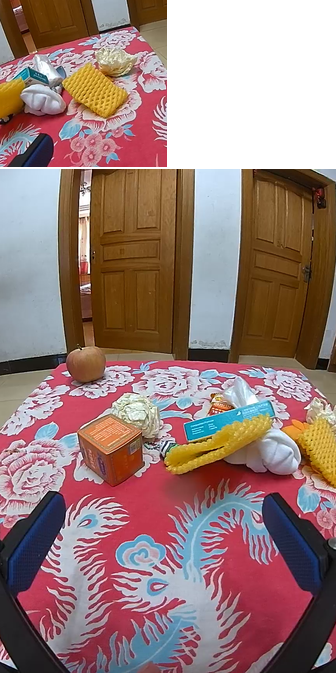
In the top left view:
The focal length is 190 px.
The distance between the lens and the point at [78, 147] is 214 millimeters.
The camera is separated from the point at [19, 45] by 1987 millimeters.
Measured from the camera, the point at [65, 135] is 237 millimeters away.
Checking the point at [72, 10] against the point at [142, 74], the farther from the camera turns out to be the point at [72, 10].
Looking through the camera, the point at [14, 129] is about 279 millimeters away.
